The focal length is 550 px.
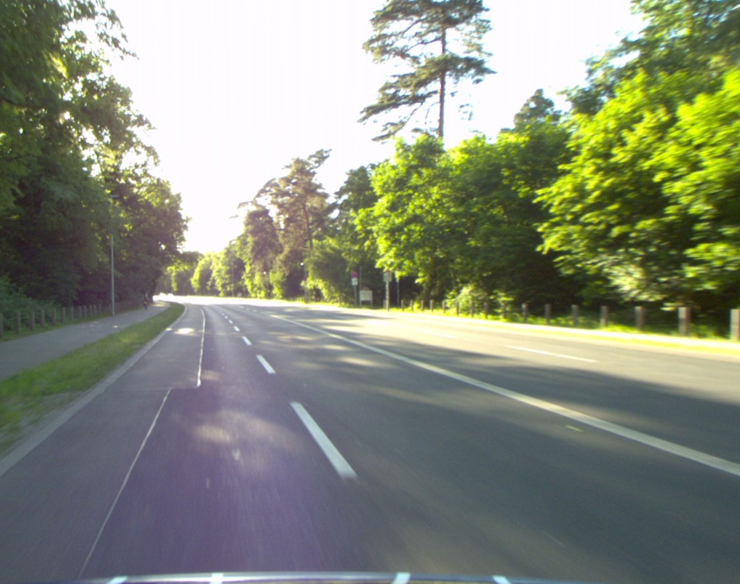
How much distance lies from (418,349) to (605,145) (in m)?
14.1

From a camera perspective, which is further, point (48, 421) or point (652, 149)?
point (652, 149)

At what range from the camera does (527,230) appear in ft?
107

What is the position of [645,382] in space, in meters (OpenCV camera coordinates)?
(4.14, 1.46, 10.40)

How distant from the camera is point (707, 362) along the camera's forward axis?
43.1 feet

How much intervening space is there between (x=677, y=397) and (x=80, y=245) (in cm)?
2981

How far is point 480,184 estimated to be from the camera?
31859mm

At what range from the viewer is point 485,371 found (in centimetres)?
1156

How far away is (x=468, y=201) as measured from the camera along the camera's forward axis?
112 feet

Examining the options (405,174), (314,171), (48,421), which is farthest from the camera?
(314,171)

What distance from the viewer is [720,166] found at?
18098mm

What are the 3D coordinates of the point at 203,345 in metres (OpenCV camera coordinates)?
(-5.27, 1.69, 16.50)

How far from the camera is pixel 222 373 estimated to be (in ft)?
36.0

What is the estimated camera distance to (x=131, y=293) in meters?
54.2

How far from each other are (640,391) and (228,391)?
6283 millimetres

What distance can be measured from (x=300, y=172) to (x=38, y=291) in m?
41.5

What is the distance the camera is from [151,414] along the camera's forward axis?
712cm

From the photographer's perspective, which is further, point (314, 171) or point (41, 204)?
point (314, 171)

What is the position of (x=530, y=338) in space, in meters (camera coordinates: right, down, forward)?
(4.40, 1.43, 18.48)

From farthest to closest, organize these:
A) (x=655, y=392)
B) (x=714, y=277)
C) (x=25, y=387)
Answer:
(x=714, y=277), (x=655, y=392), (x=25, y=387)

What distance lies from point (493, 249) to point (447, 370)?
67.8 ft

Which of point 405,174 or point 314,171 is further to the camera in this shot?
point 314,171

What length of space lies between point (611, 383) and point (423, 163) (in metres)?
26.9
